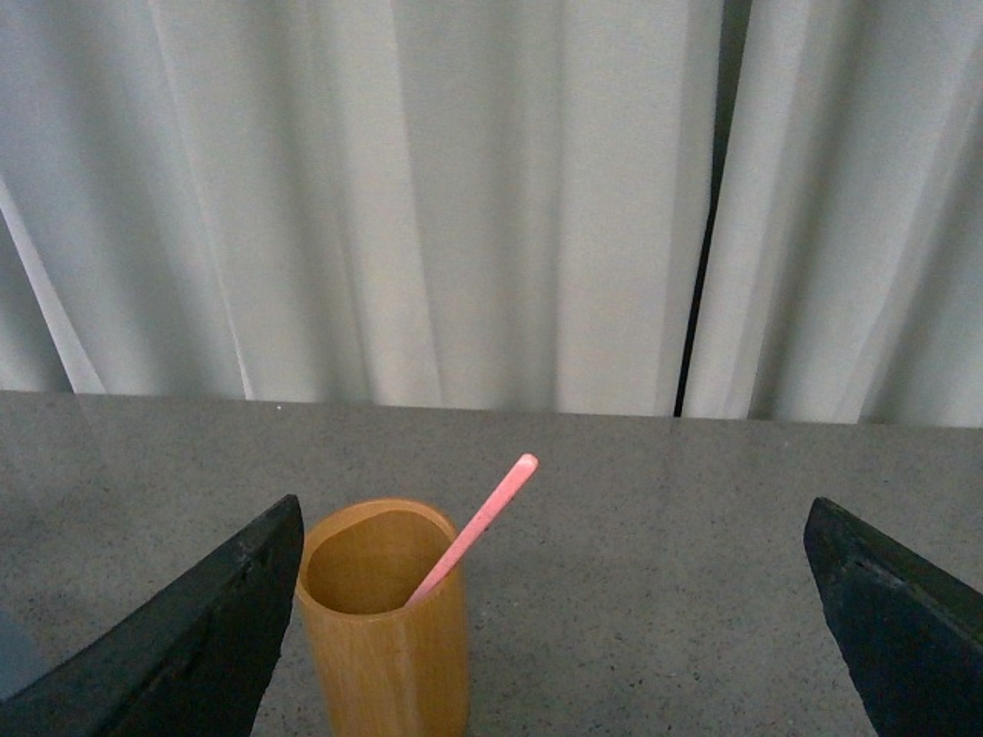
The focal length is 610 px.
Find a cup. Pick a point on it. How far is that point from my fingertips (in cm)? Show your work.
Where the fingertips would meet: at (541, 513), depth ≈ 10.0 cm
Cup: at (390, 660), depth ≈ 27.4 cm
Forward = object depth − fingertip depth = 27.4 − 10.0 = 17.4 cm
Right of the fingertips ≈ -5.4 cm
Down from the fingertips ≈ 10.6 cm
Straight-line distance = √(forward² + right² + down²) = √(17.4² + (-5.4)² + 10.6²) = 21.1 cm
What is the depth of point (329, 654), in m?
0.277
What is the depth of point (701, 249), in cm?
56.4
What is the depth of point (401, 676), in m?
0.282
